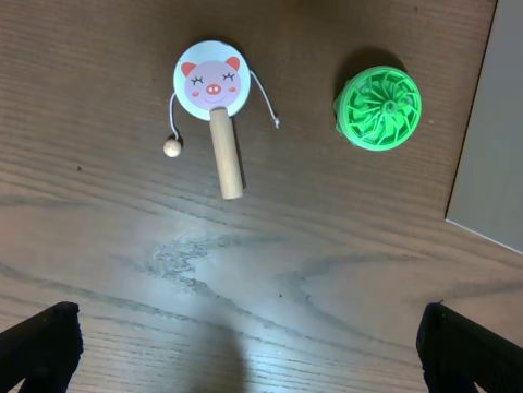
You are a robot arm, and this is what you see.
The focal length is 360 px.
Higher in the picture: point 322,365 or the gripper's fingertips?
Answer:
The gripper's fingertips are higher in the picture.
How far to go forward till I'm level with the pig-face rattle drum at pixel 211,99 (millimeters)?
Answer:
It's 163 mm.
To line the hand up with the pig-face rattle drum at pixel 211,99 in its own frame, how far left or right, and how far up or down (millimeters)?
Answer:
The in-plane displacement from the gripper axis to the pig-face rattle drum at pixel 211,99 amounts to 21 mm to the left and 28 mm up.
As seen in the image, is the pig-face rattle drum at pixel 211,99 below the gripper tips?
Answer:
No.
